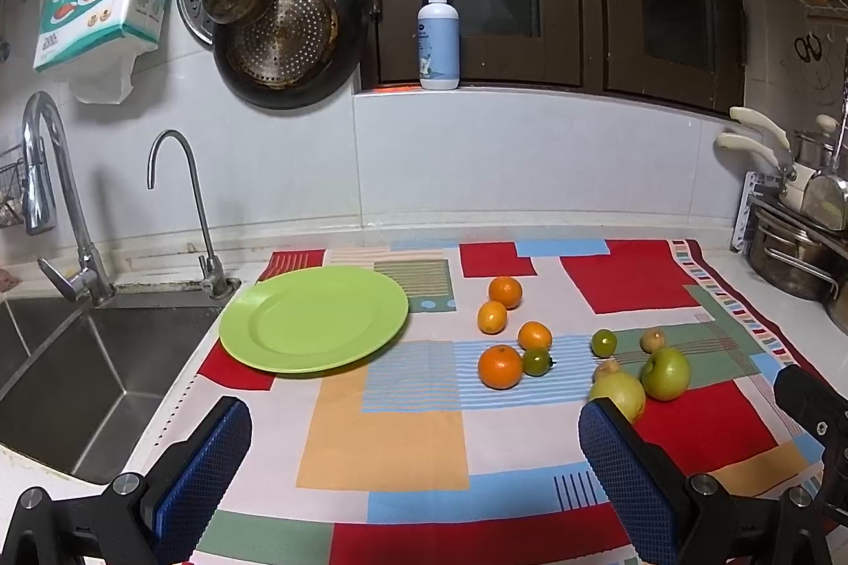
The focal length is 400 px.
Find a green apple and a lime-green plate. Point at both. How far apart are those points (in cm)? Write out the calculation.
Green apple: pixel (665, 371), depth: about 29.2 cm
Lime-green plate: pixel (309, 318), depth: about 44.9 cm
Offset across the image: about 34.3 cm
Depth offset = 44.9 - 29.2 = 15.7 cm
Distance = sqrt(offset across the image^2 + depth offset^2) = sqrt(34.3^2 + 15.7^2) = 37.7 cm
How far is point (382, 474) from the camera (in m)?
0.268
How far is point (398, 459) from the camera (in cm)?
28.0
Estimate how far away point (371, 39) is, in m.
0.526
